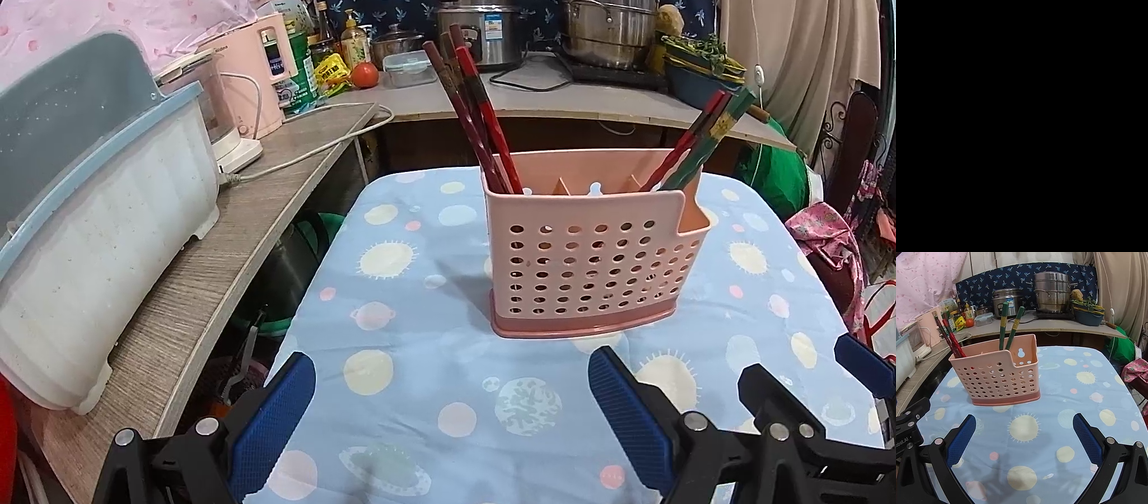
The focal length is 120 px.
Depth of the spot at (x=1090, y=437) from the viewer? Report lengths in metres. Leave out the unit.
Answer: 0.070
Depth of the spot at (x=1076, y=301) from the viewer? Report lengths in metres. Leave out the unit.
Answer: 0.630
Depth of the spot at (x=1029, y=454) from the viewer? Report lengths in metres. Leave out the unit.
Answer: 0.196
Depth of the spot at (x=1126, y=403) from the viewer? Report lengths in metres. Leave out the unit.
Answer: 0.235
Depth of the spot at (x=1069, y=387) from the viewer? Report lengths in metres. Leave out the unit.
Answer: 0.310
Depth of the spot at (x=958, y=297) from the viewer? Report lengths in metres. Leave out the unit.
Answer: 0.979
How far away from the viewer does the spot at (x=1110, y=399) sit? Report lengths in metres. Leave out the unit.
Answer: 0.255
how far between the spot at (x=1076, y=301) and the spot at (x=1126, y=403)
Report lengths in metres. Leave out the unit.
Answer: 0.709
